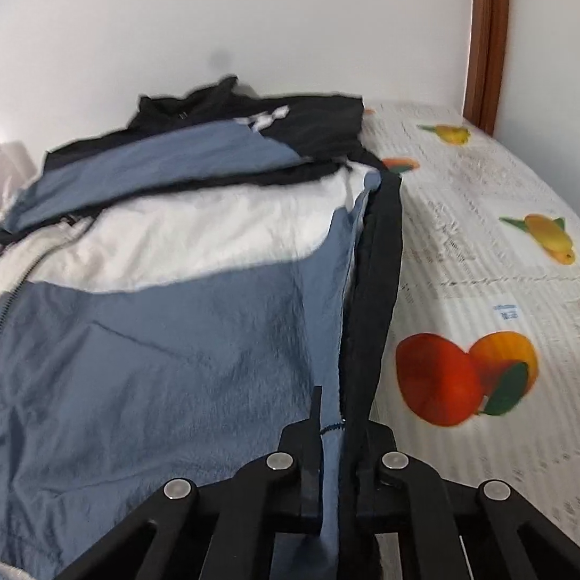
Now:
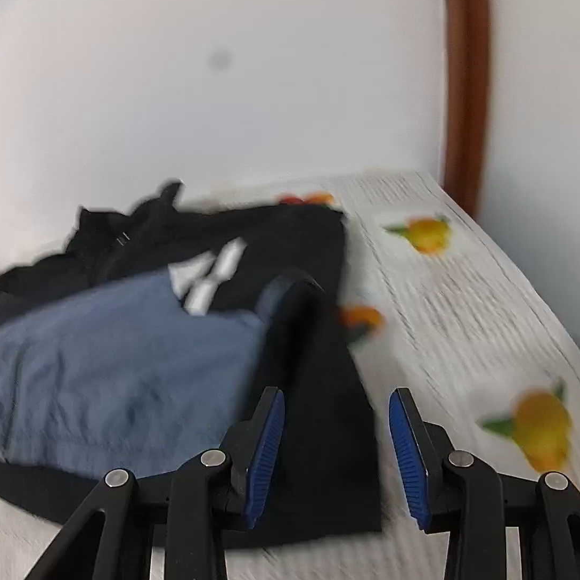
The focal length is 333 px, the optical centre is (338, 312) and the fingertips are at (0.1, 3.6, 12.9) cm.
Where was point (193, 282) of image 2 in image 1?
[259, 122]
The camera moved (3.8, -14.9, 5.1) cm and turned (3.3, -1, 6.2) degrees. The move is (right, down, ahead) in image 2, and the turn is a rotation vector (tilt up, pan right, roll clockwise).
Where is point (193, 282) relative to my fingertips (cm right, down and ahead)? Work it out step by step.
In image 1: (259, 122)
Lens distortion: too large to triangulate
Depth by eye ≈ 29.1 cm
Right of the camera ≈ -13.6 cm
Down from the camera ≈ -2.8 cm
Offset = (right, down, depth) - fingertips = (-13.6, -2.8, 29.1) - (0.1, 3.6, 12.9) = (-13.7, -6.4, 16.2) cm
Between the fingers? no
